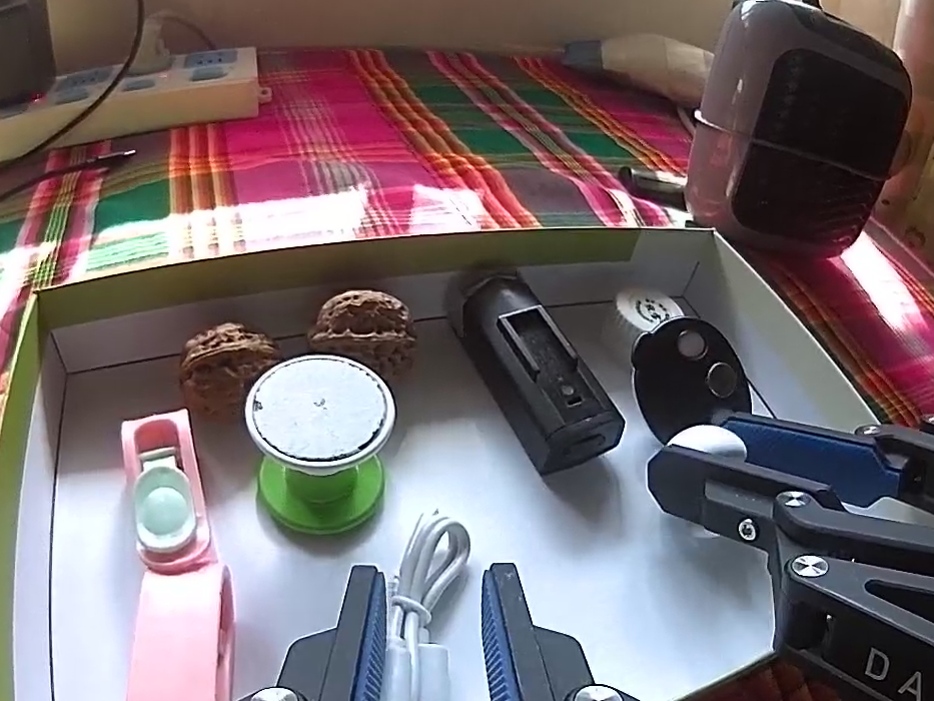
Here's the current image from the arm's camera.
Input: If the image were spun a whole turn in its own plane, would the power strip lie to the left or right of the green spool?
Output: left
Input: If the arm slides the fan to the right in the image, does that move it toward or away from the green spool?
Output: away from
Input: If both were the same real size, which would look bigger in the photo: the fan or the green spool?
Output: the green spool
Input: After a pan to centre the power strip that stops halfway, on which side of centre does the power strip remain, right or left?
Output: left
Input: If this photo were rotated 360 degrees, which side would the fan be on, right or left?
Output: right
